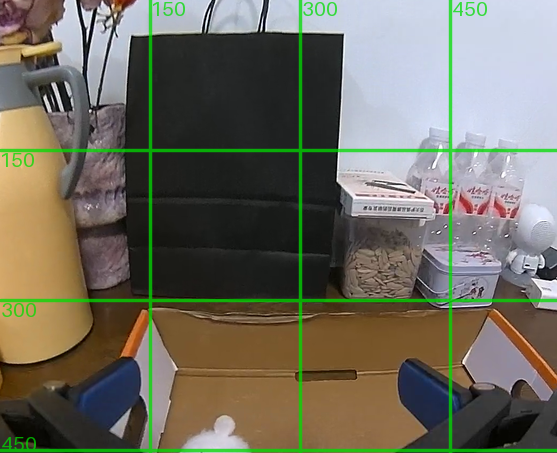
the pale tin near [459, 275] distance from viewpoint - 48.0 centimeters
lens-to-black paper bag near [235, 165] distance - 45.9 centimeters
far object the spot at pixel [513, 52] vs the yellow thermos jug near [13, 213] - The spot at pixel [513, 52]
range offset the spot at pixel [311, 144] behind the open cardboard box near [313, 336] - 10.4 centimeters
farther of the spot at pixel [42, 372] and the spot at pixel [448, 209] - The spot at pixel [448, 209]
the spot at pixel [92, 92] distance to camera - 51.4 centimeters
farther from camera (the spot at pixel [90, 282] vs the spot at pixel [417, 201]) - The spot at pixel [90, 282]
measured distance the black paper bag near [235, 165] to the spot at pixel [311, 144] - 9.1 centimeters
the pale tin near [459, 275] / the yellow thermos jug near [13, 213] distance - 51.5 centimeters
